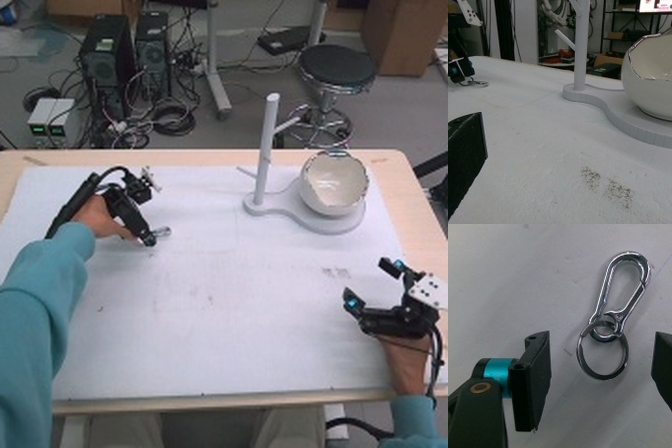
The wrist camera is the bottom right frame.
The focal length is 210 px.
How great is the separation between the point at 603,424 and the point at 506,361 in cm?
6.4

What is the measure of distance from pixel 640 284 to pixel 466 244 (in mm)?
92

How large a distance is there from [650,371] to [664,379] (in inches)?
1.13

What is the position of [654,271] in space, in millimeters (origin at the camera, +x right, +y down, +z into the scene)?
(50, -35, 109)

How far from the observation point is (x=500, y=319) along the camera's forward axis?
11.3cm

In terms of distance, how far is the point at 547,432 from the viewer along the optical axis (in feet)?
0.367

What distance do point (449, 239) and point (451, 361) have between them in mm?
63

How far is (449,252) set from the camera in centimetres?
11.4

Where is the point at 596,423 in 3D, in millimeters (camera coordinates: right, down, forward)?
(19, 46, 110)

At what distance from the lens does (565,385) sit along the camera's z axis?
0.111 metres

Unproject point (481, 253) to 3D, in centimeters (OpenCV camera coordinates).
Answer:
(-4.0, -4.2, 11.4)

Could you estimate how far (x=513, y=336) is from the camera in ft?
0.370

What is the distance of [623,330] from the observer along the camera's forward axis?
4.31 inches

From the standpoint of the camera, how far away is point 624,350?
0.109m

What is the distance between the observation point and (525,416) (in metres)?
0.070

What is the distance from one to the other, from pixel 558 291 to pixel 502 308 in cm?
3.0

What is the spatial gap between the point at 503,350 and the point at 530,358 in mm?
45

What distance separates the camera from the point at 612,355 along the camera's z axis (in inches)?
4.34
